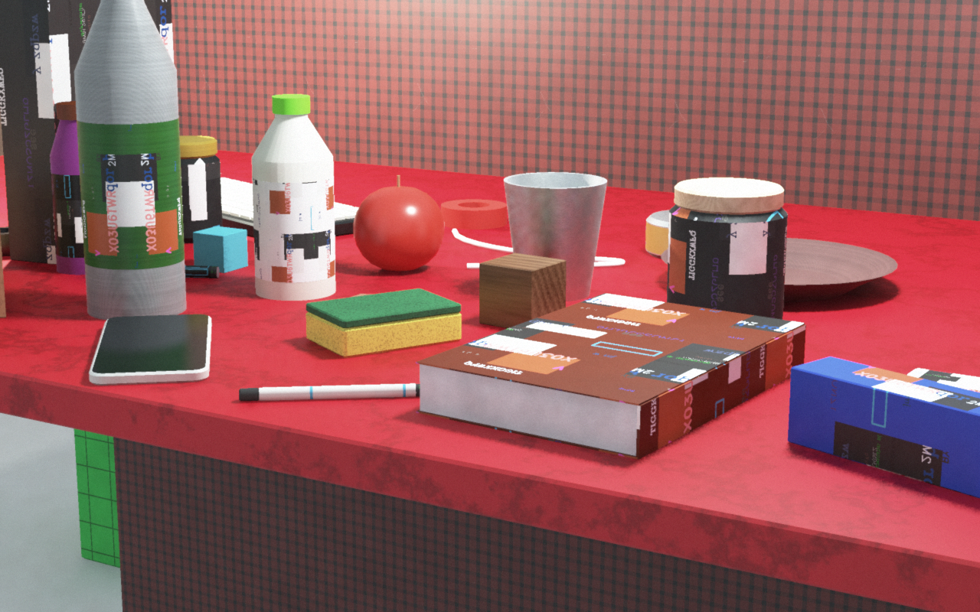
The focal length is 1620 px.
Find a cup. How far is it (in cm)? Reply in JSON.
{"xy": [558, 221], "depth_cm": 127.5}
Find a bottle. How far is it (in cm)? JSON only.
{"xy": [293, 206], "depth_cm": 128.3}
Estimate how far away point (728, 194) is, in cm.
116.9
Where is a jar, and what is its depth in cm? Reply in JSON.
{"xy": [728, 246], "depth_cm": 117.3}
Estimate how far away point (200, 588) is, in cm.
232.1
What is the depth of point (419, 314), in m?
1.154
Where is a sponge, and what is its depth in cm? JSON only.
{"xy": [383, 322], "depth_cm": 114.0}
